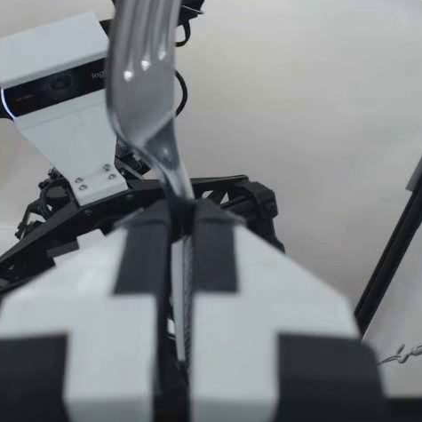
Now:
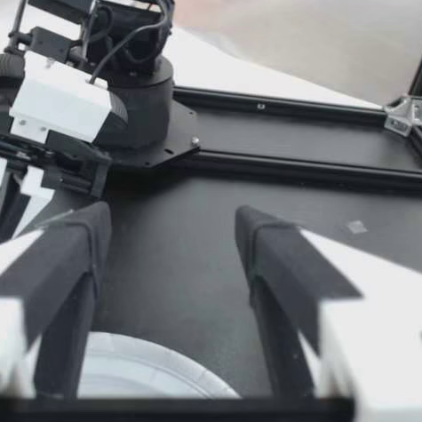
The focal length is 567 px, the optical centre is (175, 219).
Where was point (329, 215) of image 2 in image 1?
out of view
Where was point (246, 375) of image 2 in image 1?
out of view
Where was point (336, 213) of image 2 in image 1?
out of view
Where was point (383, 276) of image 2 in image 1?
on the gripper
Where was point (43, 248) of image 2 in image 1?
on the gripper
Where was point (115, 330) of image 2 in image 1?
out of view
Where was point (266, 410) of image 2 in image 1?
on the gripper
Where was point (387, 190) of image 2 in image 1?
out of view
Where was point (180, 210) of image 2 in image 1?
out of view
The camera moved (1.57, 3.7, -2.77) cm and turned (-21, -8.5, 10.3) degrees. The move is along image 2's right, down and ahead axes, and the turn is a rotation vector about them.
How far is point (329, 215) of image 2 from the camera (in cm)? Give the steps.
Same point in image 1: out of view, so can't triangulate
Estimated depth ~ 64.0 cm
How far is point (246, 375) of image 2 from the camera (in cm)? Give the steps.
Same point in image 1: out of view, so can't triangulate
Estimated depth ~ 43.6 cm
